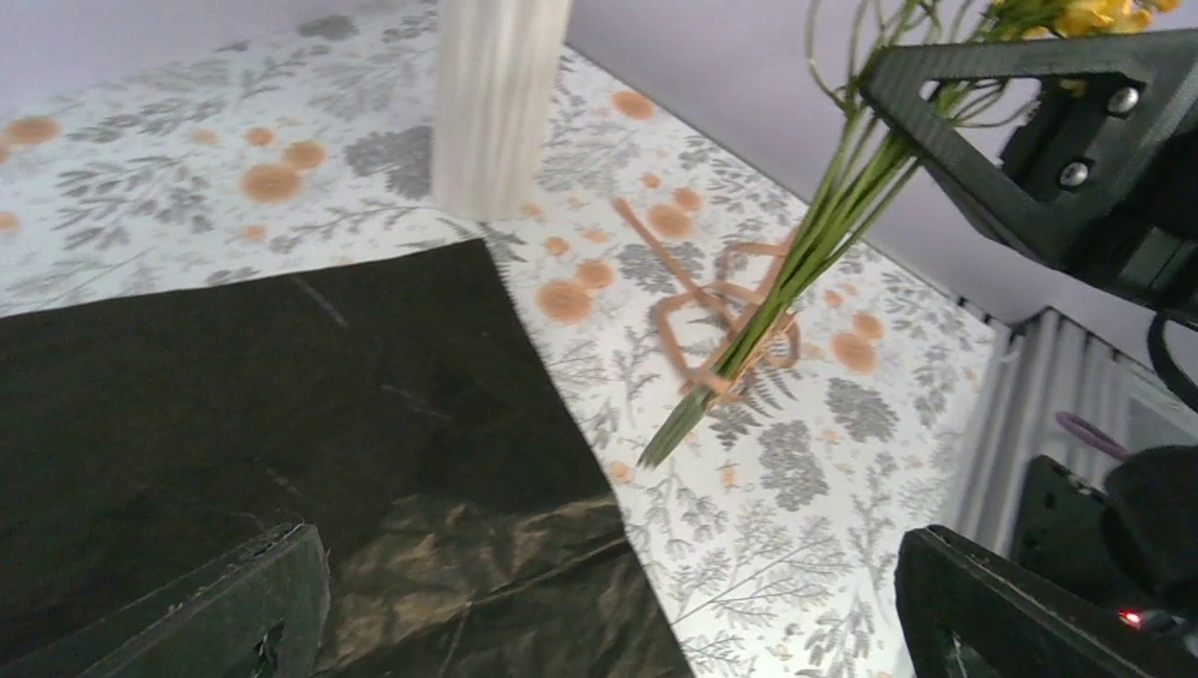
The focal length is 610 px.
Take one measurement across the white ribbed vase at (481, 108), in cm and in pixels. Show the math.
Physical size ≈ 7.7 cm
Endpoints: (437, 106), (549, 111)
Size in the image = √((549 - 437)² + (111 - 106)²) = 112 px
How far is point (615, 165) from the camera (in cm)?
58.1
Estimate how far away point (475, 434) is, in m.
0.377
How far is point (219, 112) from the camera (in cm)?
48.6
